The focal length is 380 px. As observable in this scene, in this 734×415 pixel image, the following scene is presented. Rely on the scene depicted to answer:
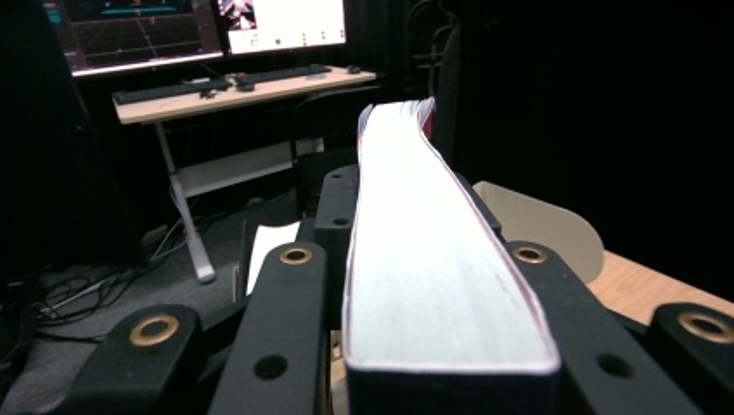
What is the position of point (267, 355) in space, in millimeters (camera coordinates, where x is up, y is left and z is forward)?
(-22, 15, 56)

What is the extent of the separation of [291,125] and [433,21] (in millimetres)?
884

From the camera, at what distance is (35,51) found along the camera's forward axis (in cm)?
111.9

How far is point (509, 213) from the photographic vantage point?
394 mm

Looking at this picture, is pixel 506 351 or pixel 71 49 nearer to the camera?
pixel 506 351

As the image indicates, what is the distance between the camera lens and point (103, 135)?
140.9cm

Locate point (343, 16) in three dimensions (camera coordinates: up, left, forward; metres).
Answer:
(0.978, 0.110, 1.913)

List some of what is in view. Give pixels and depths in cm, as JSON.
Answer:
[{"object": "keyboard", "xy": [163, 89], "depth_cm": 145.1}, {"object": "desk", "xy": [234, 92], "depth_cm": 143.0}]

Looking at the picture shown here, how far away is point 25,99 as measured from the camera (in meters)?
1.201

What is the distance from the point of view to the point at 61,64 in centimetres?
113.0

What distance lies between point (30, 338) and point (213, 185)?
87.8 cm

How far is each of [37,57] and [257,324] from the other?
1.521 m

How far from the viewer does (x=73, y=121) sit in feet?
4.007

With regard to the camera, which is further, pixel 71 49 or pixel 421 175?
pixel 71 49

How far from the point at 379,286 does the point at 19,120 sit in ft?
5.504

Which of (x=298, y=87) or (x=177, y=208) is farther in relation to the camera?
(x=177, y=208)

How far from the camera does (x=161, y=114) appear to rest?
122.7 centimetres

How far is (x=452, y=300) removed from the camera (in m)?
0.063
